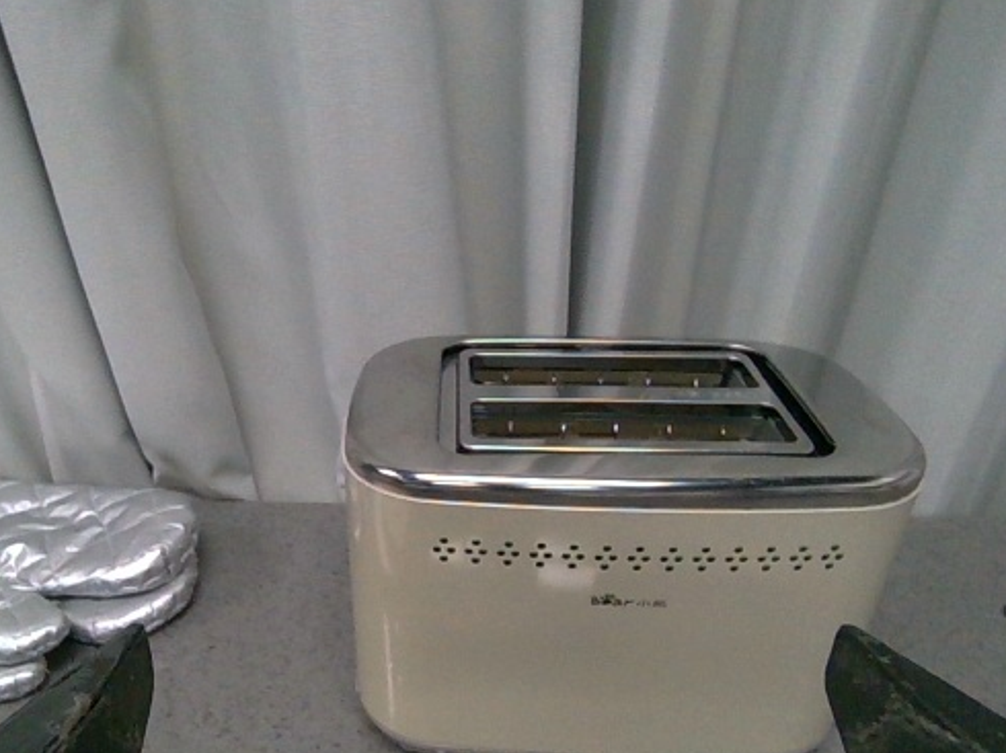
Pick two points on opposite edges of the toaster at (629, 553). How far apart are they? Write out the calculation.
Actual span ≈ 22.9 cm
Endpoints: (350, 549), (892, 557)
Span in the image = √((892 − 350)² + (557 − 549)²) = 542 px
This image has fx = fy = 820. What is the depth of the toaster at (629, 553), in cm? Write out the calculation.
Depth = focal length × actual span ÷ span in the image = 820 × 22.9 ÷ 542 = 34.6 cm
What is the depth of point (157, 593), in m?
0.51
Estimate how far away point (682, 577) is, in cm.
33.6
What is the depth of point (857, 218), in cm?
53.1
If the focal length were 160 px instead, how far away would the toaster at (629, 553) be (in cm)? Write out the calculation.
Depth = focal length × actual span ÷ span in the image = 160 × 22.9 ÷ 542 = 6.8 cm
